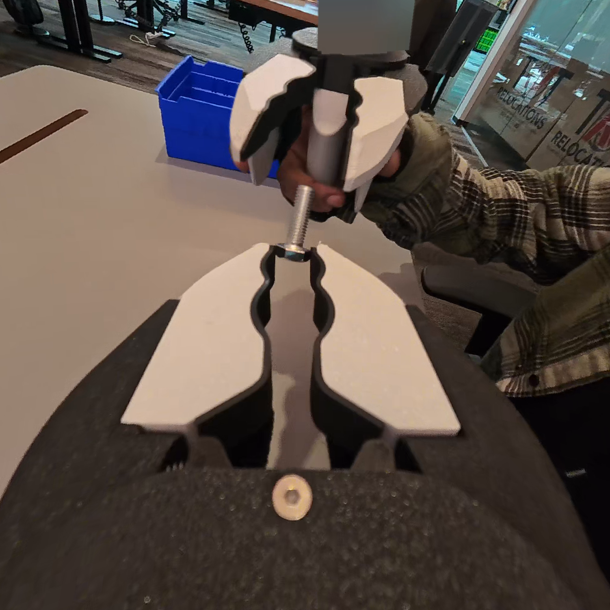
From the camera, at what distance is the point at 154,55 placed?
2.81 metres

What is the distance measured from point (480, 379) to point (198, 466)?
61 millimetres

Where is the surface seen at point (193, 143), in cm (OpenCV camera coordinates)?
(-17.6, -25.7, 48.6)

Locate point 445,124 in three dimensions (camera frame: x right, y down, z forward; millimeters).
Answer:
(1632, -2127, 3660)

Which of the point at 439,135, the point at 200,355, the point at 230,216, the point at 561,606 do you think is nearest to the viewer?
the point at 561,606

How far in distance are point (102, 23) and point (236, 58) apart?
140.6 cm

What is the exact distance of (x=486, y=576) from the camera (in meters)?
0.05

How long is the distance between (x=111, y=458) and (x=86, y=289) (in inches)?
12.61

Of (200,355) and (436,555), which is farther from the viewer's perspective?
(200,355)

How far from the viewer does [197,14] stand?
397.8cm

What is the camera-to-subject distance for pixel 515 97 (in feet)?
10.65

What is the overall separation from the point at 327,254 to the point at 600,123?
353.5cm

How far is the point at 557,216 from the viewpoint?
0.37 meters

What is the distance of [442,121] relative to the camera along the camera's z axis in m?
3.69

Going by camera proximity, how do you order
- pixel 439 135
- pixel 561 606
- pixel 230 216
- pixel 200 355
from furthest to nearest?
1. pixel 230 216
2. pixel 439 135
3. pixel 200 355
4. pixel 561 606

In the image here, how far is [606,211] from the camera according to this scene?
0.34 m

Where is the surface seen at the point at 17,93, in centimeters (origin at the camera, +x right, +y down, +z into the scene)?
(-49.5, -36.7, 51.2)

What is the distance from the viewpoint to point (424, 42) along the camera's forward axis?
1.43 meters

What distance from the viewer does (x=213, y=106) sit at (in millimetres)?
436

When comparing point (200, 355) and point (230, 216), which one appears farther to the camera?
point (230, 216)

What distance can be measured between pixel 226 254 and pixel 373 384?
13.90 inches

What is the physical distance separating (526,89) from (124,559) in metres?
4.41

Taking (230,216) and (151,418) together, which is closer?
(151,418)
